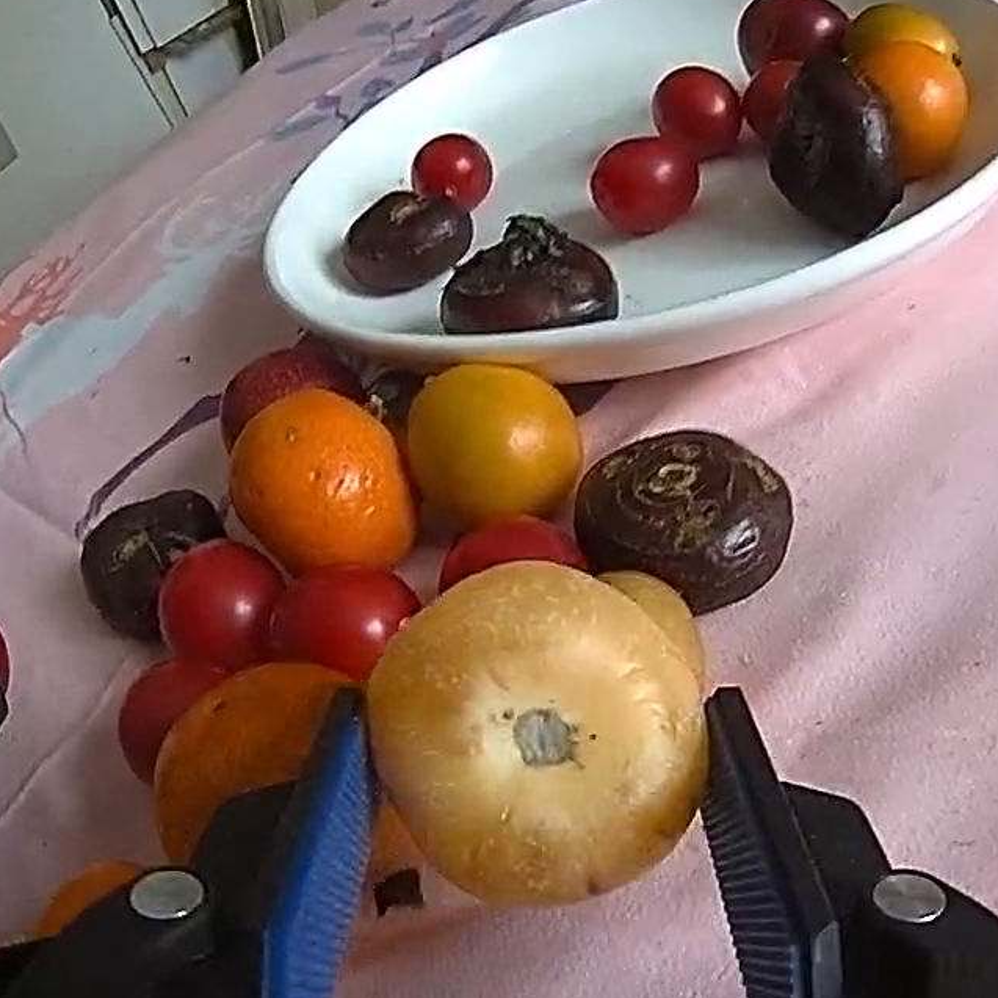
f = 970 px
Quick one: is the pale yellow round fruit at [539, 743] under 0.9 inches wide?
no

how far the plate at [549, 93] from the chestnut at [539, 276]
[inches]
roughly 7.2 inches

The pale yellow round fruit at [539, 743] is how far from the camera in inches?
roughly 4.2 inches

